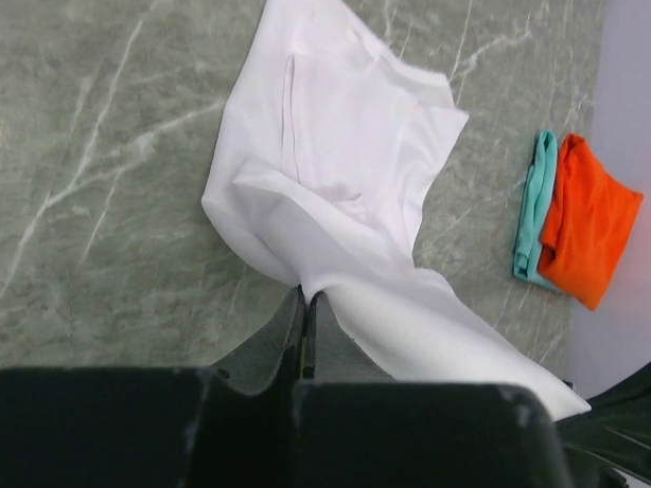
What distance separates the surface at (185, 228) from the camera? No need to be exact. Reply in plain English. The surface at (185, 228) appears at a camera distance of 28 cm.
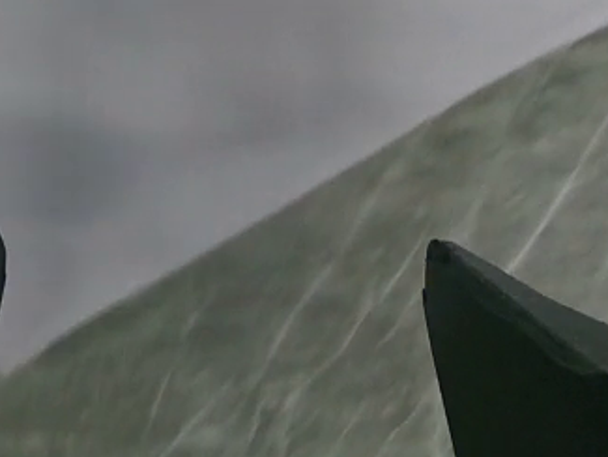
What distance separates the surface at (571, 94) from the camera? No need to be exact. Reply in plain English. The surface at (571, 94) appears at a camera distance of 28 cm.
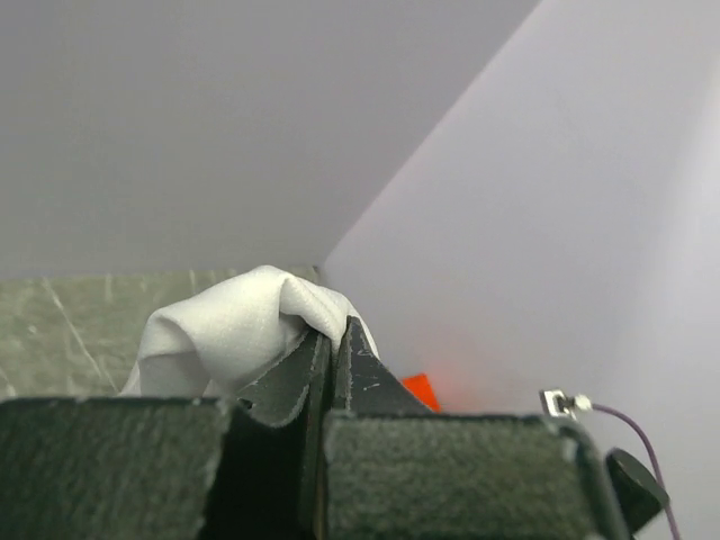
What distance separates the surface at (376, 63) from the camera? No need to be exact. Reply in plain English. The surface at (376, 63) appears at a camera distance of 68 cm.
